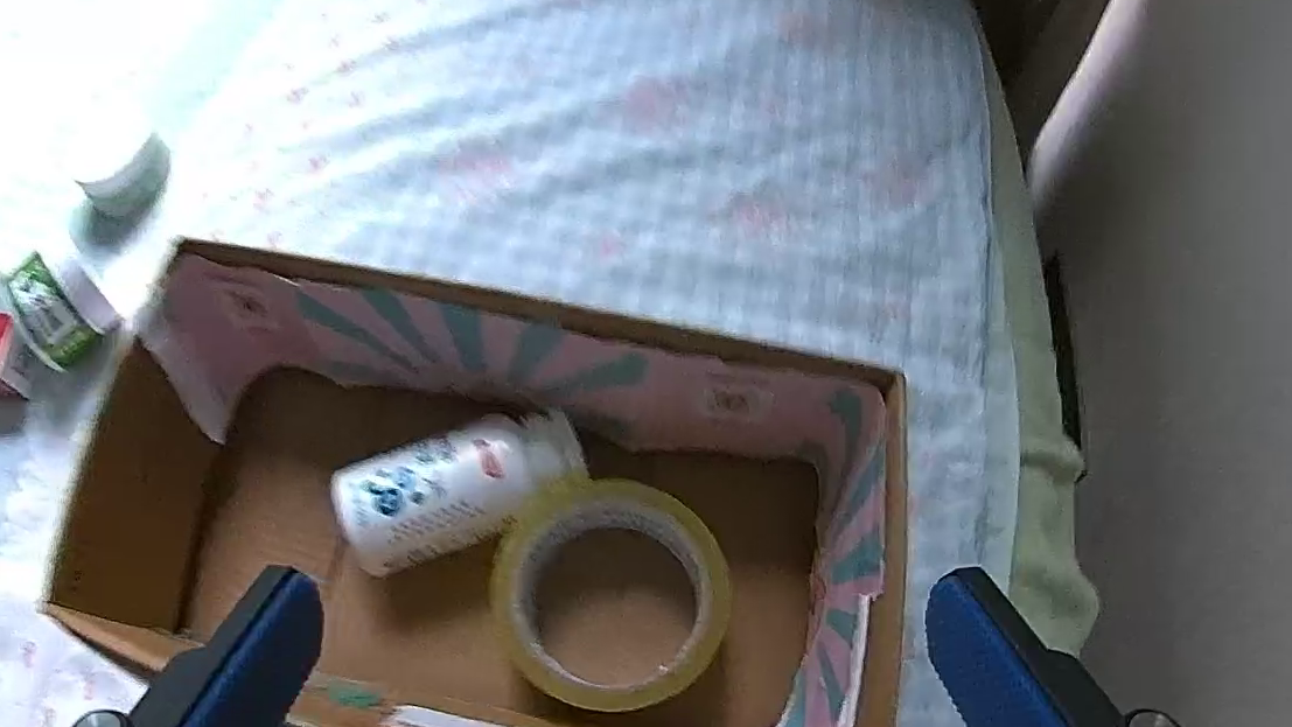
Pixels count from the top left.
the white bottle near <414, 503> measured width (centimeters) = 5
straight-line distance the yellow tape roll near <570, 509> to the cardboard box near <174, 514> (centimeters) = 19
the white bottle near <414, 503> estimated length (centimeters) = 11
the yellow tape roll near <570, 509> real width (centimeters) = 10
